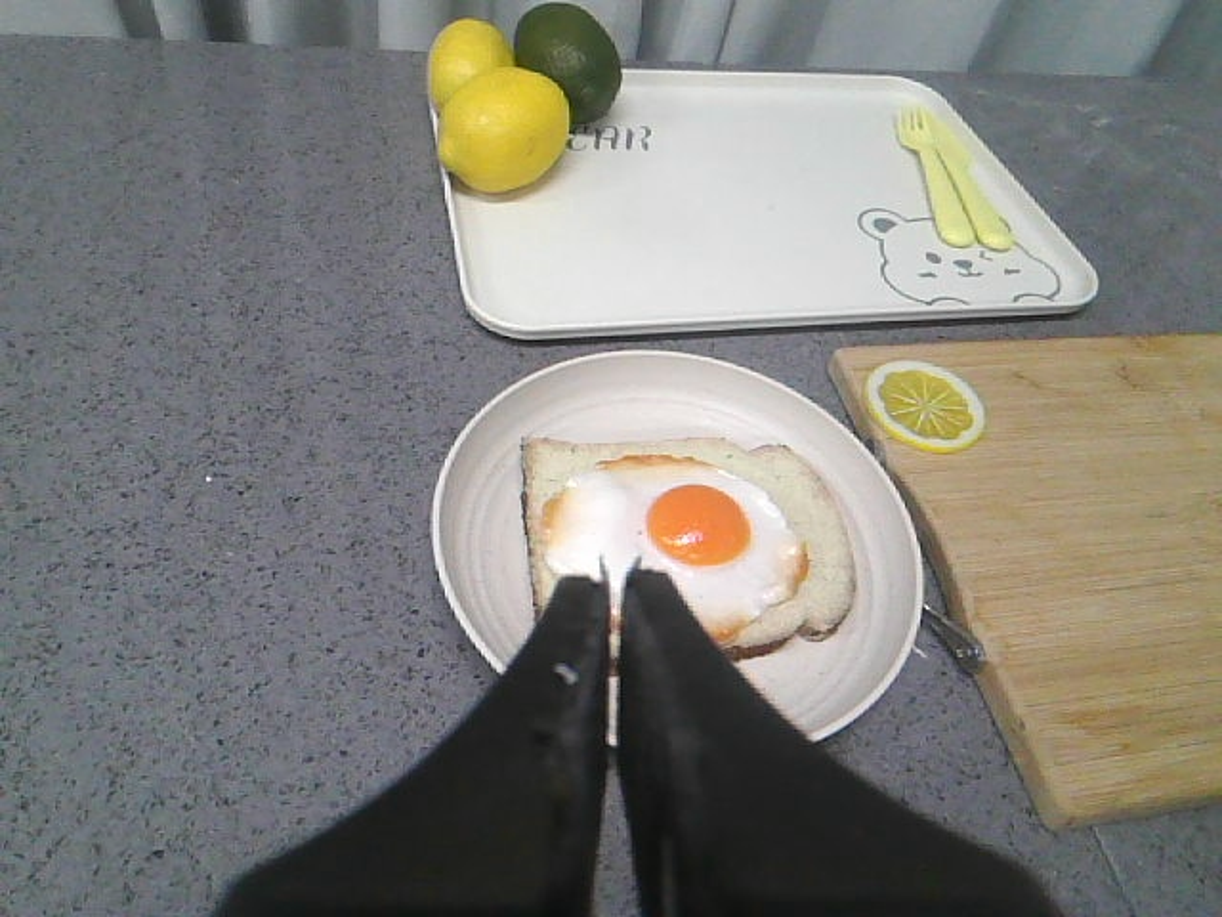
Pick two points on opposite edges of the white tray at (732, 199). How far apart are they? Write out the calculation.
True size ≈ 37.5 cm
Edges: (449, 211), (1019, 184)
Size in pixels = √((1019 − 449)² + (211 − 184)²) = 571 px
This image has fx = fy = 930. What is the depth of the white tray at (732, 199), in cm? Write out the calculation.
Distance from the camera = focal length × true size / size in pixels = 930 × 37.5 / 571 = 61.1 cm
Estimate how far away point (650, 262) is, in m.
0.530
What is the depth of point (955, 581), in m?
0.391
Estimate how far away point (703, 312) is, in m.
0.506
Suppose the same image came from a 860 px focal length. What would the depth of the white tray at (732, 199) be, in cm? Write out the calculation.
Distance from the camera = focal length × true size / size in pixels = 860 × 37.5 / 571 = 56.5 cm
